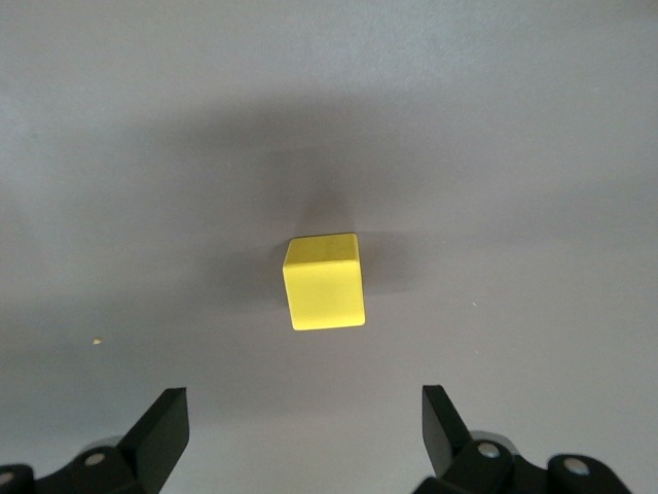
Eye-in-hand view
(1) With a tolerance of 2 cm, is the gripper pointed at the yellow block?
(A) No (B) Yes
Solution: (A)
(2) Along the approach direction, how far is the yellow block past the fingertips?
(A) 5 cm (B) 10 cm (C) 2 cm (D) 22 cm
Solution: (B)
